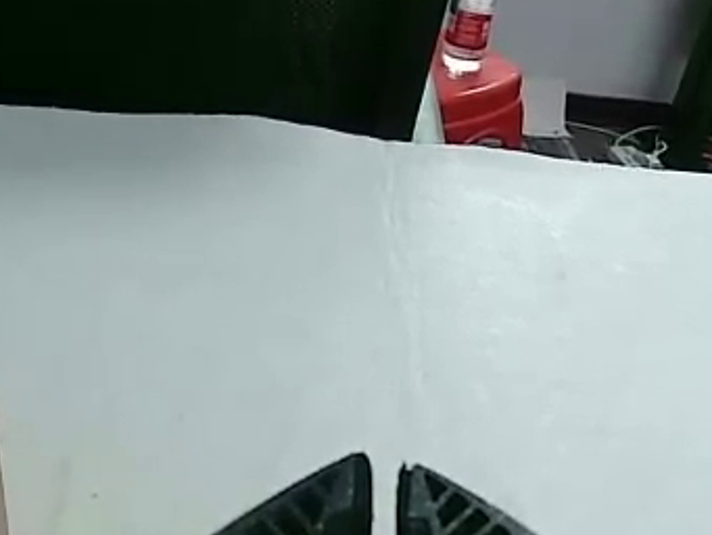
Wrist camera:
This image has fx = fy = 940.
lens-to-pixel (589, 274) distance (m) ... 0.39
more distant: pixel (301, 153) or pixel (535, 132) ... pixel (535, 132)
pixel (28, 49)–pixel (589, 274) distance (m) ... 0.32
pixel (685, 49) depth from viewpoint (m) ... 2.13
